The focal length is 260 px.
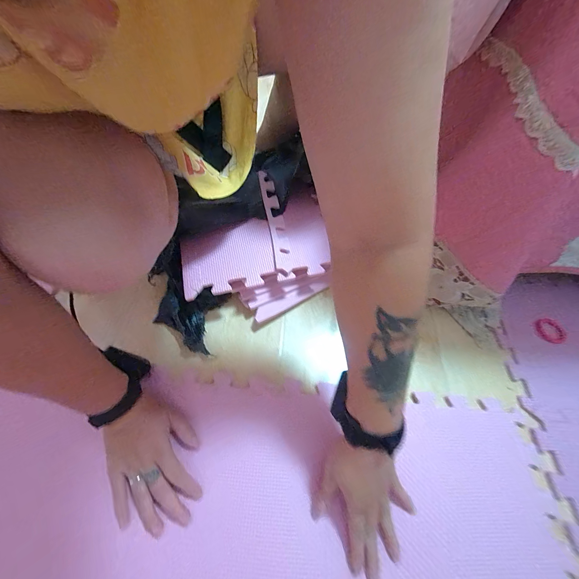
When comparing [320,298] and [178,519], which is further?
[320,298]

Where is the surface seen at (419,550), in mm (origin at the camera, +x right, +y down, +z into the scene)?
(168, 337, 336)

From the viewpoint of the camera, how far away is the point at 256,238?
0.50 m

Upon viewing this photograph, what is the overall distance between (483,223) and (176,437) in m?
0.54

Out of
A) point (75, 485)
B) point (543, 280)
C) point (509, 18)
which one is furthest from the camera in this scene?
point (543, 280)

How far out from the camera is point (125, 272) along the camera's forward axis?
0.27m

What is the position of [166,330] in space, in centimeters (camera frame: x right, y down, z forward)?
(-22.1, 7.4, 46.9)

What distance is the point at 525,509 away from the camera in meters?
0.36

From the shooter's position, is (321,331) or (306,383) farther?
(321,331)

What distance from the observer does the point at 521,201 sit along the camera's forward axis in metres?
0.33

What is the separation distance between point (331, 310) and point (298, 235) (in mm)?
190

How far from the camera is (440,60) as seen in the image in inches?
6.35

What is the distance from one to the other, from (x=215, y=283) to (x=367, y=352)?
0.952 ft

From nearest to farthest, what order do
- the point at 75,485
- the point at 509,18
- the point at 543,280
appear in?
the point at 509,18
the point at 75,485
the point at 543,280

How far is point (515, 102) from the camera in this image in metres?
0.32

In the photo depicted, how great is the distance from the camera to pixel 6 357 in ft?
0.77

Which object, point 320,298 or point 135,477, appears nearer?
point 135,477

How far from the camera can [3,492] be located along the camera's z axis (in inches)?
14.84

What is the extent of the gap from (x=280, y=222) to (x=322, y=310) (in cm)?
19.7

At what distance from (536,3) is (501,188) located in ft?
0.65

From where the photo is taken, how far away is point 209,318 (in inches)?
19.01

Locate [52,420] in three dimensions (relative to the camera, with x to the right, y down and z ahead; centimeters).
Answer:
(-41.2, 22.8, 45.3)

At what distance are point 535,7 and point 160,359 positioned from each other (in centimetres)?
67.8
